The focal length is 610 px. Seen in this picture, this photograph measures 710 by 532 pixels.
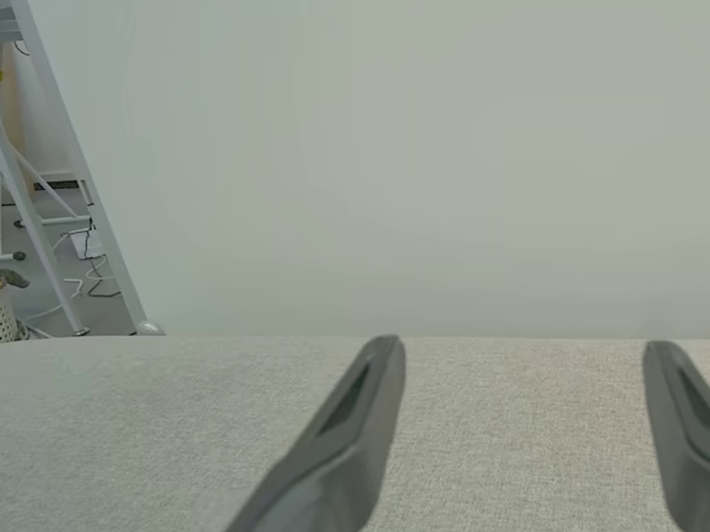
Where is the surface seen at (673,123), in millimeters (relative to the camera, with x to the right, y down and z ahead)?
(310, -143, 550)

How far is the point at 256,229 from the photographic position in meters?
0.831

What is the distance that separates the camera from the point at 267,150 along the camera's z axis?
2.535ft

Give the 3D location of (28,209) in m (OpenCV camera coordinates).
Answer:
(-0.743, -0.129, 1.625)

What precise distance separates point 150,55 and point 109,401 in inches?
17.88

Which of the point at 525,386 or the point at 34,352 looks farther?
the point at 34,352

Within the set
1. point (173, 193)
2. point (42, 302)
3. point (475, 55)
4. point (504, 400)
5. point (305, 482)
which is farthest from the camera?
point (42, 302)

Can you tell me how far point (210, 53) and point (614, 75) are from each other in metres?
0.453

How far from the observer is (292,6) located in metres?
0.684

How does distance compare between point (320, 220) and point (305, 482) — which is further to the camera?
point (320, 220)

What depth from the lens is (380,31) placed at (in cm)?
65.0

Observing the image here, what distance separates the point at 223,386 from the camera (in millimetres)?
491

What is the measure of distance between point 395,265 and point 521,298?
0.532 ft

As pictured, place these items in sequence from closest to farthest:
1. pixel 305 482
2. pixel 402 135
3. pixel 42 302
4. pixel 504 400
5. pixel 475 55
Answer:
pixel 305 482 < pixel 504 400 < pixel 475 55 < pixel 402 135 < pixel 42 302

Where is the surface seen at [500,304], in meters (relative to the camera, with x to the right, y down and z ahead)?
(0.175, 0.047, 0.715)

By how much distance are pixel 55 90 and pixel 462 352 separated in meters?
0.667

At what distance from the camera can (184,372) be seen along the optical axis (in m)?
0.534

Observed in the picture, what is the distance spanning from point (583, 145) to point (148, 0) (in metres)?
0.514

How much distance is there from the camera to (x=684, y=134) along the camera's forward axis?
0.550 metres

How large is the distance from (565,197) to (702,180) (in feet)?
0.465

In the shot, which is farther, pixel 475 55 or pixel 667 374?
pixel 475 55

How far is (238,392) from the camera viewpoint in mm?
477

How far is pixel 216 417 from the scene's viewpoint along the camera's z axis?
1.466 ft
